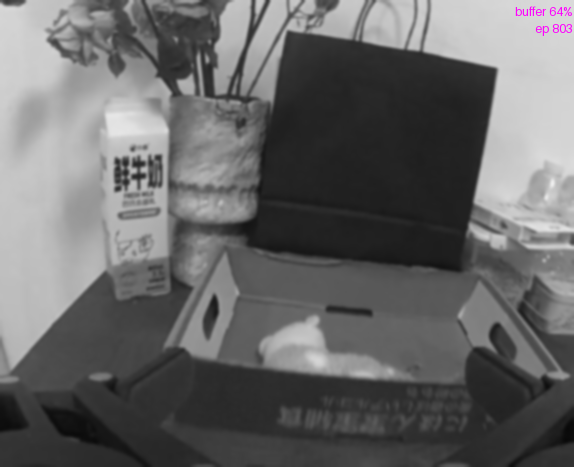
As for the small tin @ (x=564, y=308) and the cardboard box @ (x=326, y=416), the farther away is the small tin.
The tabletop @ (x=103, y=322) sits 43.5 cm from the camera.
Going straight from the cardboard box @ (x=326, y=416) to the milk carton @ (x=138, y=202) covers 30.5 cm.
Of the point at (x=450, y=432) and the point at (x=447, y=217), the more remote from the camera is the point at (x=447, y=217).
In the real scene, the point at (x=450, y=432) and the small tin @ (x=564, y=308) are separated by 30.8 cm, point to point.
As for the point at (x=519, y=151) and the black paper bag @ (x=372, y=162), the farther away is the point at (x=519, y=151).
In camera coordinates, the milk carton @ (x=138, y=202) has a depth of 45.9 cm.
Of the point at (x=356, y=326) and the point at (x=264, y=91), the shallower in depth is the point at (x=356, y=326).
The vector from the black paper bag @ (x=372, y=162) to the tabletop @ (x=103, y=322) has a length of 35.2 cm.
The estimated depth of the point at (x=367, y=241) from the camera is 50.0 cm.
